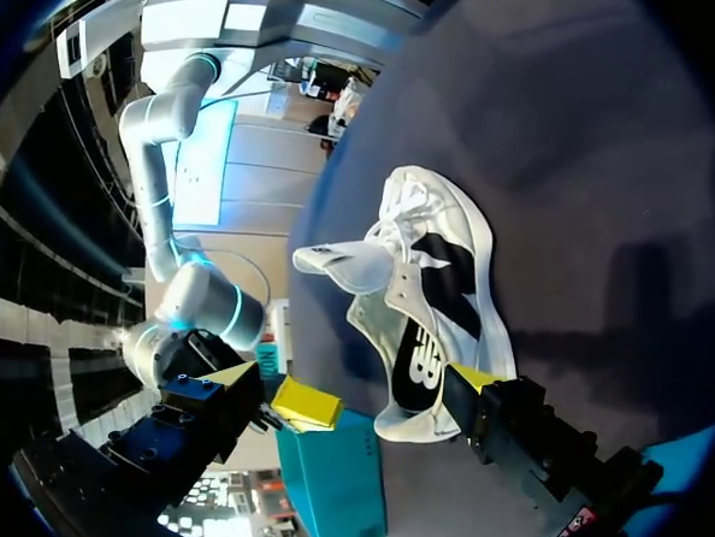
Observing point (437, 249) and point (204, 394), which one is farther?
point (437, 249)

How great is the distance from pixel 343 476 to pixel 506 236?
430 mm

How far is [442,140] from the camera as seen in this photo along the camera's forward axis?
0.28 meters

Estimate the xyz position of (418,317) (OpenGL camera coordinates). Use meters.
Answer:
(0.043, -0.034, -0.173)

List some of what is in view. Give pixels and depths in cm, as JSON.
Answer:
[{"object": "shoe", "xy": [433, 295], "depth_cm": 18.7}]

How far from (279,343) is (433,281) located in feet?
5.56

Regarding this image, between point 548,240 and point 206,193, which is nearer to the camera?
point 548,240

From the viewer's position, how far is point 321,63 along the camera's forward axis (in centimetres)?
202.2

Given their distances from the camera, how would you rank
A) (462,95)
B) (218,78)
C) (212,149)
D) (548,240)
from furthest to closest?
(212,149) → (218,78) → (462,95) → (548,240)

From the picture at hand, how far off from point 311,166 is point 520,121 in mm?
2812

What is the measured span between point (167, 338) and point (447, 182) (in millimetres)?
344

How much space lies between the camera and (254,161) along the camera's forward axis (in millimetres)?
2399

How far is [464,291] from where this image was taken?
0.20m

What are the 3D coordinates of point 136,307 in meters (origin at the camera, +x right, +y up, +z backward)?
(-5.488, -0.959, -4.499)

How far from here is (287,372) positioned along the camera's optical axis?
164.6 cm

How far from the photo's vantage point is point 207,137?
1.57 meters

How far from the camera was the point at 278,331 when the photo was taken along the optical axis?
1717mm

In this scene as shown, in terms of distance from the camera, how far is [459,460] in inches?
8.55
